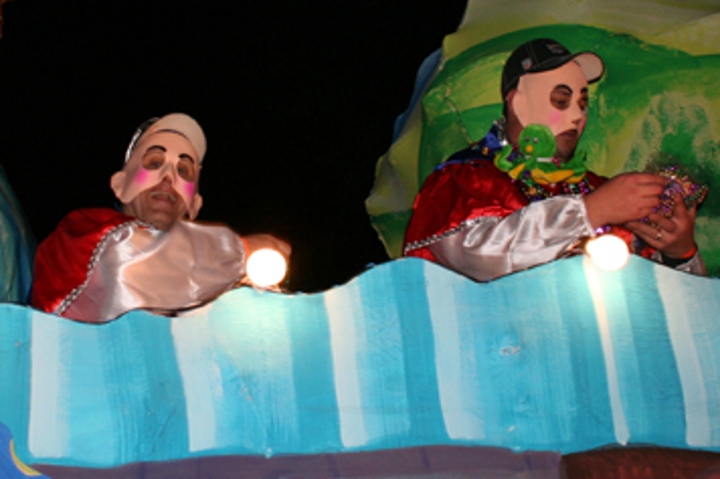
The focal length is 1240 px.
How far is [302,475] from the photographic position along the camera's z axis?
2169 millimetres

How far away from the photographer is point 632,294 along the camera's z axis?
243cm

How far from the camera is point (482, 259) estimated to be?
3.11 metres

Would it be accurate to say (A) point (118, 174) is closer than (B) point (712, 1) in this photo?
Yes

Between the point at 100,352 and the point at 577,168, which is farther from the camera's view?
the point at 577,168

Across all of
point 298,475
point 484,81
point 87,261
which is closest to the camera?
point 298,475

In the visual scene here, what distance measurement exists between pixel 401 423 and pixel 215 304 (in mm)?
400

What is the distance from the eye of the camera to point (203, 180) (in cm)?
608

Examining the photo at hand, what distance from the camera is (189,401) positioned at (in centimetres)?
221

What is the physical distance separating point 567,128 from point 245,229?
2.76 m

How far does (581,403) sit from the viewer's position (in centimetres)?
231

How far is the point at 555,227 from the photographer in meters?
3.06

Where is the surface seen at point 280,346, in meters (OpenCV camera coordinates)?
(-0.15, 0.19, 2.29)

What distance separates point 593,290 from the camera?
7.96 ft

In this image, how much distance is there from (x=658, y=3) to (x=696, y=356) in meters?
2.13

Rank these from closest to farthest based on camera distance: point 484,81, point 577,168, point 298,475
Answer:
1. point 298,475
2. point 577,168
3. point 484,81

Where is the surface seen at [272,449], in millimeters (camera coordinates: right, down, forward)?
(-155, 365, 2198)

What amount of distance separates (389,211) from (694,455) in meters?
2.34

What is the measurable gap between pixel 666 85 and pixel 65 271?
2352mm

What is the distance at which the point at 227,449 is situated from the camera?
2.19 m

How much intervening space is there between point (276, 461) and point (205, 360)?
0.23 m

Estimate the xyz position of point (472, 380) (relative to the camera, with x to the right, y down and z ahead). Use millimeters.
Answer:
(203, 256, 2306)

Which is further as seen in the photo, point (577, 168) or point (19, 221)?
point (577, 168)
